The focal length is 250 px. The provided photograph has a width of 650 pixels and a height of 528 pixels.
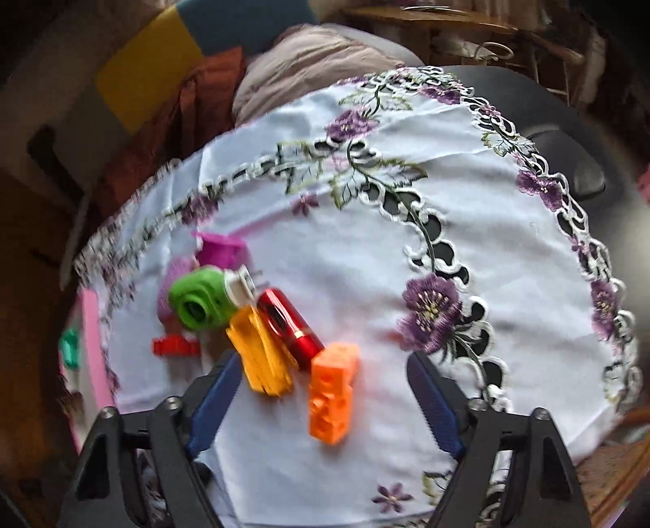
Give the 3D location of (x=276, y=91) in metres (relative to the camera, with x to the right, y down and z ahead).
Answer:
(-0.090, -0.367, 0.366)

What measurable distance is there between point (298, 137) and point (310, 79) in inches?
8.12

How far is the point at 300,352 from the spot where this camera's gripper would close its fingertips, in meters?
0.04

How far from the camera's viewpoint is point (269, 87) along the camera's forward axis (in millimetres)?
374

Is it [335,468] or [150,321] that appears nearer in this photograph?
[335,468]

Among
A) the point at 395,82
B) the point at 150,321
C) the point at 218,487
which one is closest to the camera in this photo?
the point at 218,487

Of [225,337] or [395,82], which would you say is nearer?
[225,337]

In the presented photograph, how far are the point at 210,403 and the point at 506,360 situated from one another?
18.5cm

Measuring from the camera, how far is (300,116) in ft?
0.94

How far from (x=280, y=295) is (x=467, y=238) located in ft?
0.52

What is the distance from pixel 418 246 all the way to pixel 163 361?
27.6 centimetres

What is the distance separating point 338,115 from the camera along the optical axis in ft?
0.88

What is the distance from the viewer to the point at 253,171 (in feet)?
0.90

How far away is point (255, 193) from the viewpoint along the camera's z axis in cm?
25.9

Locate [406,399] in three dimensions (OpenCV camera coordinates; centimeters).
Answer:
(5.8, 8.0, 15.3)

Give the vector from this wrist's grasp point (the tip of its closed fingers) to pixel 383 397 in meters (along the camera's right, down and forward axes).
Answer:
(0.041, 0.043, 0.029)

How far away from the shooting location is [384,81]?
27.6 cm

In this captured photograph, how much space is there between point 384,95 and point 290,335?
1.077 feet

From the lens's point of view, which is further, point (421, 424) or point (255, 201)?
point (255, 201)

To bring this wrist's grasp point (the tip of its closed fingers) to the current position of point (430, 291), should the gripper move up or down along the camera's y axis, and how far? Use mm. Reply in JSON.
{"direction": "up", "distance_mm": 31}

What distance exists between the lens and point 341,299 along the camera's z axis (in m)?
0.19

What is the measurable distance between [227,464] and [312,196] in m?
0.26

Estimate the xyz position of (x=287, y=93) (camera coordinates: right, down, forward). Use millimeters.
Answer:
(-66, -353, 359)

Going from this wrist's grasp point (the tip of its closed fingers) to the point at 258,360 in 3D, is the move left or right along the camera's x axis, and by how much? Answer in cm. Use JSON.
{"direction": "left", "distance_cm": 5.0}

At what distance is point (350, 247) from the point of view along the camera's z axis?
0.676ft

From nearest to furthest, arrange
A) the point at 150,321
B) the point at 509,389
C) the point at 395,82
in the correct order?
the point at 509,389 → the point at 150,321 → the point at 395,82

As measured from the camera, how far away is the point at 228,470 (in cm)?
16.3
